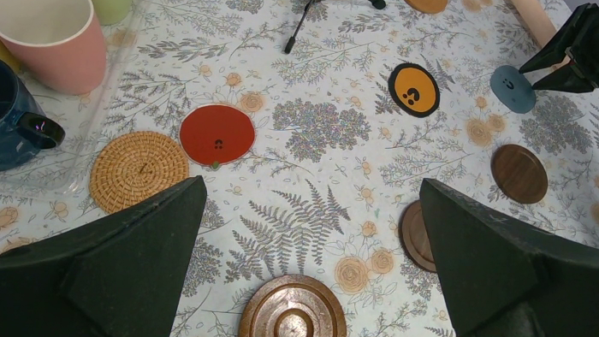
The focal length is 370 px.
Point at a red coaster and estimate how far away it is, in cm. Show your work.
Location: (217, 127)
Edge pixels: (183, 147), (250, 120)
Size in the image = √((250 - 183)² + (147 - 120)²) = 72 px
True size ≈ 8.4 cm
Distance from the camera = focal length × true size / size in the image = 370 × 8.4 / 72 = 43.2 cm
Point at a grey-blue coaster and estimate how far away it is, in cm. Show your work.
Location: (513, 89)
Edge pixels: (494, 70), (532, 108)
Size in the image = √((532 - 494)² + (108 - 70)²) = 54 px
True size ≈ 8.5 cm
Distance from the camera = focal length × true size / size in the image = 370 × 8.5 / 54 = 58.2 cm
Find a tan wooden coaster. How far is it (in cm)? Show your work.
Location: (293, 310)
Edge pixels: (246, 307), (341, 307)
Size in the image = 341 - 246 = 95 px
True size ≈ 9.9 cm
Distance from the camera = focal length × true size / size in the image = 370 × 9.9 / 95 = 38.6 cm
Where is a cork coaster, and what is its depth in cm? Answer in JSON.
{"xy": [142, 163], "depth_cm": 39.8}
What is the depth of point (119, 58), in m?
0.44
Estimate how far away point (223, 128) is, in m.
0.44
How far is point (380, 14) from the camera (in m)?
0.59
